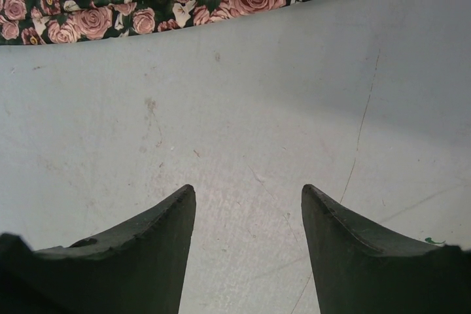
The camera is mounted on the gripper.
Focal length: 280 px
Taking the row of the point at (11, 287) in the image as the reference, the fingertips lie above it.
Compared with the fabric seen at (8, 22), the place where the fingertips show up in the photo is lower.
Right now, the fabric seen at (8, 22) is 27 cm from the gripper tips.
